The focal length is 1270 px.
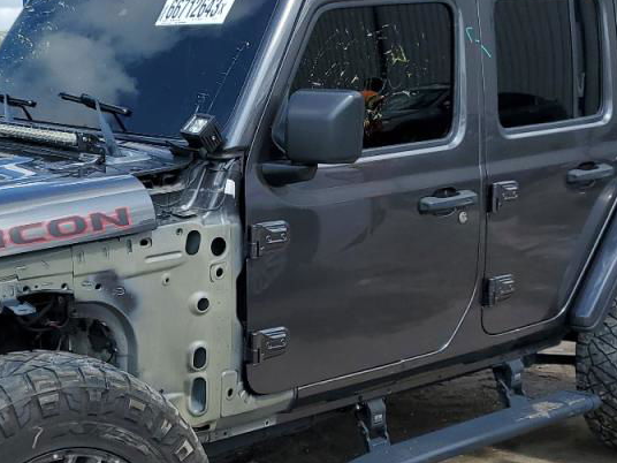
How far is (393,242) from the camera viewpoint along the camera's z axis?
4.43 meters

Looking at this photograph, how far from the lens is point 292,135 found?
3918 mm

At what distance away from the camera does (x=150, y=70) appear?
14.3 ft

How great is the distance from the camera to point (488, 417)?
4948 millimetres

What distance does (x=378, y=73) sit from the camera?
14.7ft

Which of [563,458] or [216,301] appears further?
[563,458]

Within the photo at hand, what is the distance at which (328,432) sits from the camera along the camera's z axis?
6.15m

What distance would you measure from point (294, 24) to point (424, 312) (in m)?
1.14

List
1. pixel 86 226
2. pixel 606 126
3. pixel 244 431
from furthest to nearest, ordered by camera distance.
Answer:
1. pixel 606 126
2. pixel 244 431
3. pixel 86 226

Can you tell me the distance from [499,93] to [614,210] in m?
0.84

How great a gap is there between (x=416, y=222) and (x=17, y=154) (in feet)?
4.57

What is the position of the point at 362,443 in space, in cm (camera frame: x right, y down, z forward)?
(25, 98, 591)

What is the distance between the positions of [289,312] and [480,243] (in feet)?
3.01

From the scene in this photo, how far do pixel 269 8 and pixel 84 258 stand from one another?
3.59 ft

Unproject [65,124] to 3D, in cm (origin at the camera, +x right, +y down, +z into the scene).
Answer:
(-85, -37, 443)

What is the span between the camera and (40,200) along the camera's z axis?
3.55 m

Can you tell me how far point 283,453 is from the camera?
5866 millimetres

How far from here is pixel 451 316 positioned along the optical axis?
473cm

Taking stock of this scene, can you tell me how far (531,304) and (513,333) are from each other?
0.13 meters

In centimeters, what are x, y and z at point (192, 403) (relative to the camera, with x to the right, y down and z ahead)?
(-37, 55, 403)

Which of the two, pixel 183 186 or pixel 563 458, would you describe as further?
pixel 563 458

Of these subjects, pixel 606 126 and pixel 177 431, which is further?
pixel 606 126

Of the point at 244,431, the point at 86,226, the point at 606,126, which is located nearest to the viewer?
the point at 86,226
